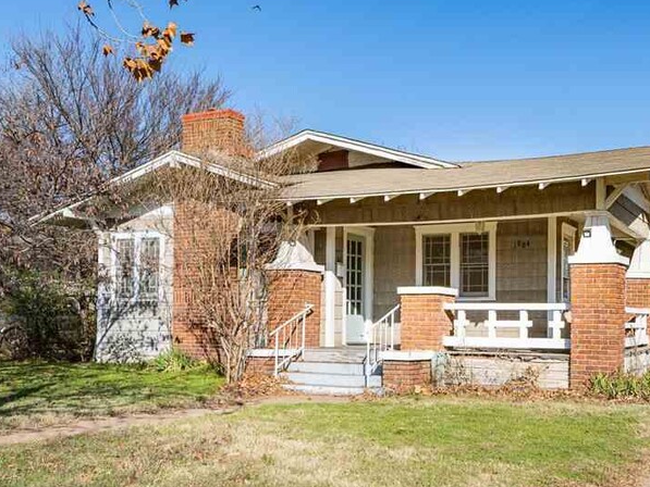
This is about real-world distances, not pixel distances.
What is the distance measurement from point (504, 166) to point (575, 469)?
28.9 ft

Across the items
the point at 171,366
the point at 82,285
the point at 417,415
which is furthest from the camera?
the point at 82,285

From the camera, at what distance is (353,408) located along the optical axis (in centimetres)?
1043

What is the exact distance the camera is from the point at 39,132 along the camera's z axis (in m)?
20.1

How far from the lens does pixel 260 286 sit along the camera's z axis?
13506 mm

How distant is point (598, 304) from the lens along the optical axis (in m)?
11.5

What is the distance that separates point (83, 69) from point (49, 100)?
1.65 metres

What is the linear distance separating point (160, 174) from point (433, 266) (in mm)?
5324

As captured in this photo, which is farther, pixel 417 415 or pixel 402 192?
pixel 402 192

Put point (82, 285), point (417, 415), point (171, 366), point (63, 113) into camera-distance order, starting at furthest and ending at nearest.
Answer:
point (63, 113)
point (82, 285)
point (171, 366)
point (417, 415)

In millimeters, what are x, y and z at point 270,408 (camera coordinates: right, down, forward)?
(-692, 2117, 10408)

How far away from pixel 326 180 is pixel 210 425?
777cm

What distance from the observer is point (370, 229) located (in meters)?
15.6

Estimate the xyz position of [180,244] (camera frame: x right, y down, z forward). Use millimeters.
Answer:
(-2628, 10, 14855)

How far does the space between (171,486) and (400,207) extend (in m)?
8.89

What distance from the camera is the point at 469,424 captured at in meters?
8.90

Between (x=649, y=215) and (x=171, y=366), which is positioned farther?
(x=649, y=215)

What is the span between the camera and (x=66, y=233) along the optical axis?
15964mm

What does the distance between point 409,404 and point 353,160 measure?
7.73 metres

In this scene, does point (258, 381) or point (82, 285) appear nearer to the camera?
point (258, 381)

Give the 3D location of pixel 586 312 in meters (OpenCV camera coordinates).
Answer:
(3.79, 1.00, 11.54)

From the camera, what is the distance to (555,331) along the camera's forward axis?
12675 mm

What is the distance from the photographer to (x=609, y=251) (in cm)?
1186
